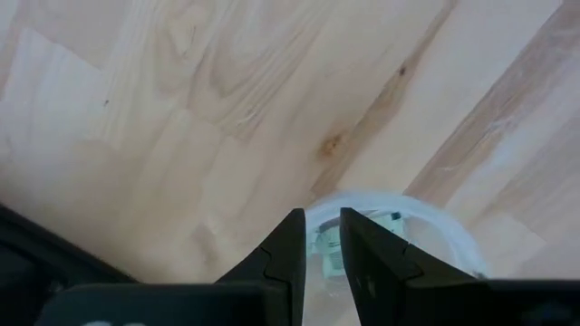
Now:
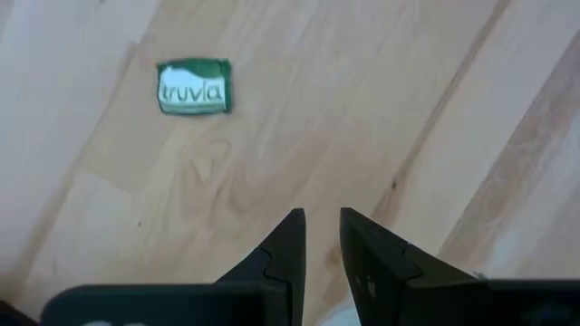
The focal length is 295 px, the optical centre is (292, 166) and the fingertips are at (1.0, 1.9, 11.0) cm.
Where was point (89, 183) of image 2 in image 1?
[41, 45]
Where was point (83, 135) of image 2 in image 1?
out of view
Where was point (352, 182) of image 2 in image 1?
[356, 67]
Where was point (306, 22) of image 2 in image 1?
out of view
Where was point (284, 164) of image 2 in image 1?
[276, 38]
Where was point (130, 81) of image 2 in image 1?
out of view
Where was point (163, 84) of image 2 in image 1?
out of view
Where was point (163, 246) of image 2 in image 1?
[135, 129]
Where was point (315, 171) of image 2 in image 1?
[314, 49]
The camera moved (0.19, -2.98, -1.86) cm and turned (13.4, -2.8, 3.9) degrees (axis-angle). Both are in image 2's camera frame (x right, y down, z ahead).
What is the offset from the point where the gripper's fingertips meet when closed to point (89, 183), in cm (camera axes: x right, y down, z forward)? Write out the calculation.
In image 1: (41, 45)
Lens distortion: small
Without the rotation = (41, 45) rotated by (-13.4, 2.8, -3.9) degrees = (73, 138)
Shift in y = 138 - 183 = -45 px
Pixels from centre = 138 - 166 = -28 px
Depth = (focal length * move down - pixels from centre * move ahead) / shift = (295 * (-2.98) - (-28) * (-1.86)) / (-45) = (-879.1 - 52.08) / (-45) = -931.18 / (-45) = 20.7 cm
Right of the camera: about -14.5 cm
Down from the camera: about 1.2 cm
Offset = (right, down, depth) - fingertips = (-14.5, 1.2, 20.7) - (1.0, 1.9, 11.0) = (-15.5, -0.7, 9.7) cm
Between the fingers? no
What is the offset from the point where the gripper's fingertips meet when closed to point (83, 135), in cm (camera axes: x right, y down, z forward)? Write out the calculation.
In image 1: out of view, so can't triangulate
Depth: about 20.4 cm
Right of the camera: about -14.6 cm
Down from the camera: about -2.2 cm
Offset = (right, down, depth) - fingertips = (-14.6, -2.2, 20.4) - (1.0, 1.9, 11.0) = (-15.6, -4.1, 9.4) cm
Between the fingers? no
